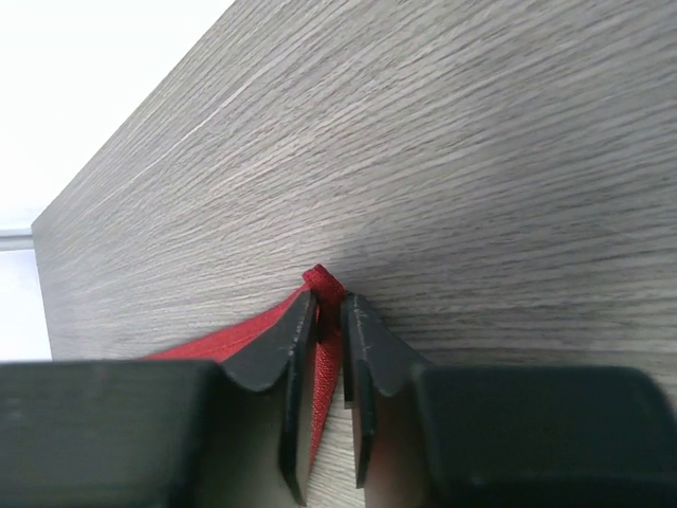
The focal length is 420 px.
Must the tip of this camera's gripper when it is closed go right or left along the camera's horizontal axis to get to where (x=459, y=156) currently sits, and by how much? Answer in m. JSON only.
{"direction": "right", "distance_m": 0.036}

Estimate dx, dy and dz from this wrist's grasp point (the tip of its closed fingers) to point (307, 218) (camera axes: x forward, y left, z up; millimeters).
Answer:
(15, 10, 32)

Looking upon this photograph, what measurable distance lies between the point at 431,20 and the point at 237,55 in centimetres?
10.2

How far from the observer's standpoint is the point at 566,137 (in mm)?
96

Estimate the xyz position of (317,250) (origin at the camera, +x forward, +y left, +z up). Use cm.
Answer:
(16.2, 0.9, 0.1)

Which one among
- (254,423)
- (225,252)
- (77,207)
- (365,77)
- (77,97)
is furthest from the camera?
(77,207)

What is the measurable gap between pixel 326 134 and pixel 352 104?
16 mm

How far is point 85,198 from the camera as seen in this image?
383 millimetres

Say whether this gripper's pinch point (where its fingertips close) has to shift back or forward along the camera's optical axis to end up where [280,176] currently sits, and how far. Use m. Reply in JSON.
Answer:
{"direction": "forward", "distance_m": 0.024}

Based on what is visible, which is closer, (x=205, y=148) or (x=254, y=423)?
(x=254, y=423)

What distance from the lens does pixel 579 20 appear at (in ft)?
0.299

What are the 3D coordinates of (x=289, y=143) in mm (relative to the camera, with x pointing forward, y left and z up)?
(167, 20, 44)

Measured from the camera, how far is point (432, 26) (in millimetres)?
116

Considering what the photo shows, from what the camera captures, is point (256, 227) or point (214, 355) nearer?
point (256, 227)

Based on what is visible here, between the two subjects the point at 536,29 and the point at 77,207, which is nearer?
the point at 536,29

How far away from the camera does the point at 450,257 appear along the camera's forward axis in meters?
0.121

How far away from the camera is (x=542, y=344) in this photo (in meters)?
0.105

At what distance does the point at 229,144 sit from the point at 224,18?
2.23 inches

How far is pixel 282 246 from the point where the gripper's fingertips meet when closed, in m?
0.041

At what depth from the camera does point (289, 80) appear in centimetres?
16.2

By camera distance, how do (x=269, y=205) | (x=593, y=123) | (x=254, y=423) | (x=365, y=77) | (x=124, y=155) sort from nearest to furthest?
1. (x=254, y=423)
2. (x=593, y=123)
3. (x=365, y=77)
4. (x=269, y=205)
5. (x=124, y=155)

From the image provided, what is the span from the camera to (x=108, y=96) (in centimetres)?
25.6

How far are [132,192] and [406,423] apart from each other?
30.4 cm

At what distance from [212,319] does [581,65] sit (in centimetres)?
20.3

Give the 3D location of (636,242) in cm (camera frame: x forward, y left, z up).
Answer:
(8.8, -6.4, 0.2)

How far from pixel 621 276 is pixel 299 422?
0.253 ft

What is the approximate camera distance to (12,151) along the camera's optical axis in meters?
0.321
